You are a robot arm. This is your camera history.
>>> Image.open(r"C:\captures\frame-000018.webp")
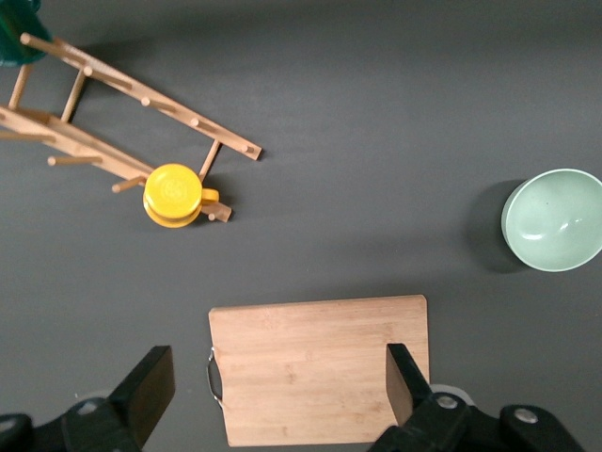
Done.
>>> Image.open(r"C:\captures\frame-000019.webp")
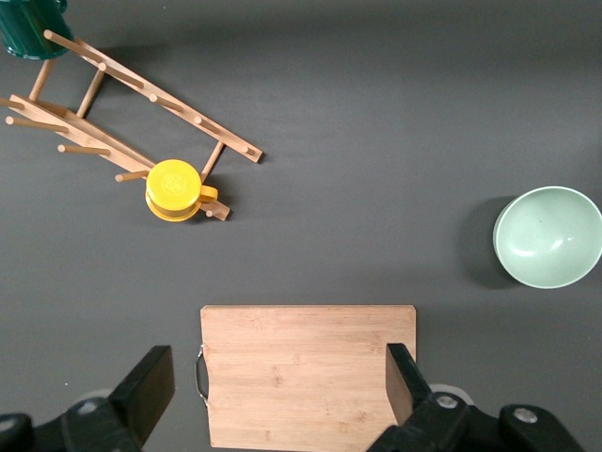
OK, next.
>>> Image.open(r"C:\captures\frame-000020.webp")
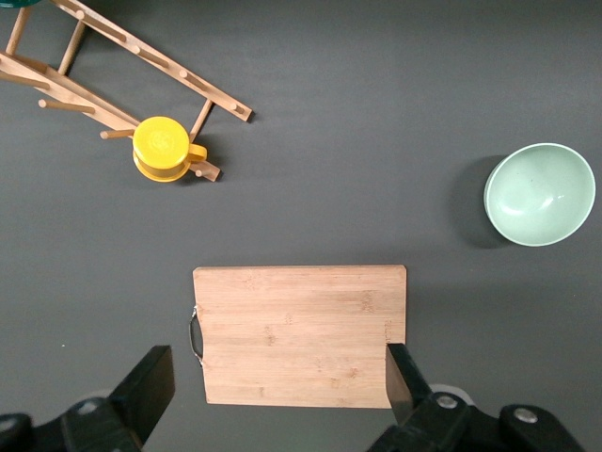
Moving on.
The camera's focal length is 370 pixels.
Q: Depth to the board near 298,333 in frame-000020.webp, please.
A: 0.578 m
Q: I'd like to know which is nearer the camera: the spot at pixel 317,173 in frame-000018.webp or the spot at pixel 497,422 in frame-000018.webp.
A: The spot at pixel 497,422 in frame-000018.webp
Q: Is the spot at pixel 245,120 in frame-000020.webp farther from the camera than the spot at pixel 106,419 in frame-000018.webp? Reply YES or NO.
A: YES
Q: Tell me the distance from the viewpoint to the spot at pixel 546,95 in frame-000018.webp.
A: 0.492 m
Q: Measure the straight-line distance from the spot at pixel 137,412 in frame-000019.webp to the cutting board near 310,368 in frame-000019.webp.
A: 0.476 m
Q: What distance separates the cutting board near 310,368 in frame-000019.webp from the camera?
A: 0.564 m
